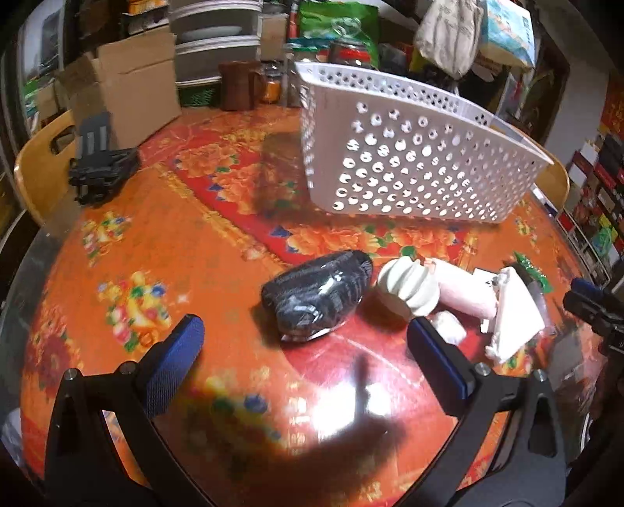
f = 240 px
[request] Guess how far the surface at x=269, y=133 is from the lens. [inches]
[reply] 13.9 in.
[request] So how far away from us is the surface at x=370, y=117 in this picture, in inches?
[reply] 5.5 in.
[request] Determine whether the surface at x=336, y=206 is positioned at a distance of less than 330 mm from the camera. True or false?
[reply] True.
